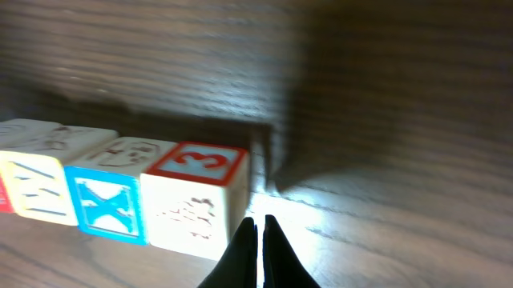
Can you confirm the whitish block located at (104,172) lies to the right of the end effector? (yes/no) no
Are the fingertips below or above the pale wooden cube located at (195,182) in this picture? In the picture, the fingertips are below the pale wooden cube located at (195,182).
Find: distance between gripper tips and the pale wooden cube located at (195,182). Estimated at 3.2cm.
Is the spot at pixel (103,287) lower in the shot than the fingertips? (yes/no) Yes.
